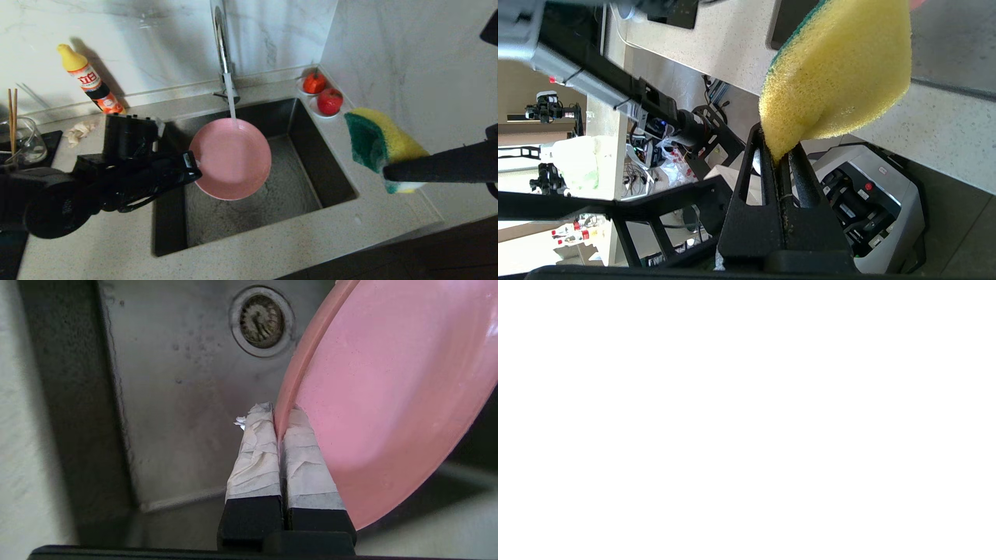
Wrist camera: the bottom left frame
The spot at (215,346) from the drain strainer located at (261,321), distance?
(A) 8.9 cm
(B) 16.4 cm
(A) 8.9 cm

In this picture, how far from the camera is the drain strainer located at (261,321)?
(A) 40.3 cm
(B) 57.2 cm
(A) 40.3 cm

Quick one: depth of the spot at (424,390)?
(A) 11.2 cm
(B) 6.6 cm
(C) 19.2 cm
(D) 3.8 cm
(C) 19.2 cm

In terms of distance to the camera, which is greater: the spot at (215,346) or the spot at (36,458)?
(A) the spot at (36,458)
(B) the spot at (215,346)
(B) the spot at (215,346)

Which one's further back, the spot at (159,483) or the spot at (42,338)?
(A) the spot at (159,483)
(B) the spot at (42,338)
(A) the spot at (159,483)

